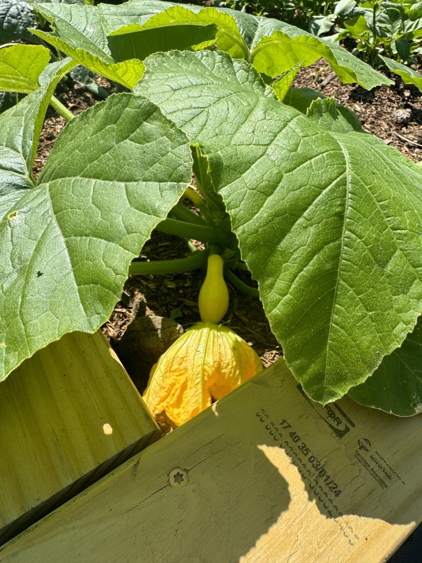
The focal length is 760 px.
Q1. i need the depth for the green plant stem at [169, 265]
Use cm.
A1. approx. 76.6 cm

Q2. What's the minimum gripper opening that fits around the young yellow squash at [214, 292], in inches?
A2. approx. 1.1 in

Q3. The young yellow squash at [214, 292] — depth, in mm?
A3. approx. 728 mm

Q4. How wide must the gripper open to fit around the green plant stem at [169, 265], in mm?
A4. approx. 13 mm

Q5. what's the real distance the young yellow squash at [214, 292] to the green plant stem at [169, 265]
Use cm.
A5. approx. 6.4 cm

